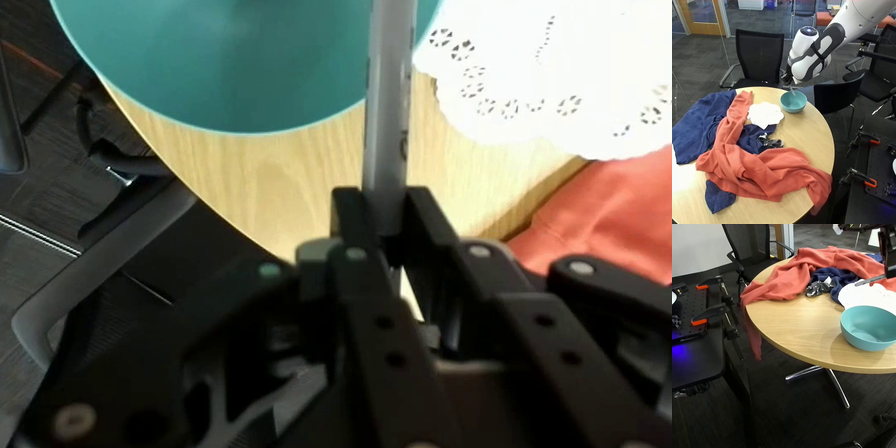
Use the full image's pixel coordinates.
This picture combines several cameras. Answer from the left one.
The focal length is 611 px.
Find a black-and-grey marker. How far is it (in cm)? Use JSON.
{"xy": [393, 42], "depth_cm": 14.8}
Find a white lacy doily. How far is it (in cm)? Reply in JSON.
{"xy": [630, 50], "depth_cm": 34.6}
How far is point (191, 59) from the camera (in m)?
0.317
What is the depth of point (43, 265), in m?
1.492
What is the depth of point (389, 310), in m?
0.100
